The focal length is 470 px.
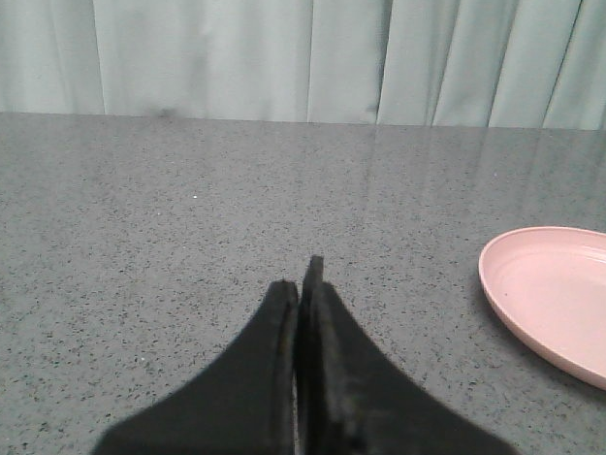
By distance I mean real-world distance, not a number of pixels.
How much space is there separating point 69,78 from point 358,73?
0.446 metres

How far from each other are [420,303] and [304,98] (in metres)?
0.469

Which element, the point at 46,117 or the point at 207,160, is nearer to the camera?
the point at 207,160

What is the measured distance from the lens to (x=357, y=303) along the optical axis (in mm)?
380

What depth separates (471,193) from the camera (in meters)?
0.567

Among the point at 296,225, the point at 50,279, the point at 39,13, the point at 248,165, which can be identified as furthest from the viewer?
the point at 39,13

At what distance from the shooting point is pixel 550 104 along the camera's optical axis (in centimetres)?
78.7

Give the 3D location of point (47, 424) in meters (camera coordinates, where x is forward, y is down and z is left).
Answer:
(0.278, 0.111, 0.145)

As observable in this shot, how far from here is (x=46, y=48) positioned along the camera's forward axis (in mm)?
706

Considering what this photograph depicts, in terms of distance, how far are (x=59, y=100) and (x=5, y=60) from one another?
9.0 centimetres

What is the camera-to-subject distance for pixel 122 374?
310mm

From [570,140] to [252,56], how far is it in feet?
1.705

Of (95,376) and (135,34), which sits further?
(135,34)

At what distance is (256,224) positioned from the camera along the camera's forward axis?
18.97 inches

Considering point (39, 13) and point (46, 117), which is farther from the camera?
point (46, 117)

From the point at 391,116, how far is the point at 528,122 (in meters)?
0.237

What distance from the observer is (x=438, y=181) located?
1.950 ft

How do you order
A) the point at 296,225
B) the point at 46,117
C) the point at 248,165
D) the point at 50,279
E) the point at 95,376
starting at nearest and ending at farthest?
1. the point at 95,376
2. the point at 50,279
3. the point at 296,225
4. the point at 248,165
5. the point at 46,117

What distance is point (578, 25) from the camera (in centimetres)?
72.4

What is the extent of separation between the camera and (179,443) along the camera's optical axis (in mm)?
55

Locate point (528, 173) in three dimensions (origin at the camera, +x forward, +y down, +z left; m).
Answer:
(0.629, -0.072, -0.299)

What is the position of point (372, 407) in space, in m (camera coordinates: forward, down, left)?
(0.067, 0.025, -0.010)

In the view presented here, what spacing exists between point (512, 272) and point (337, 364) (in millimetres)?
381
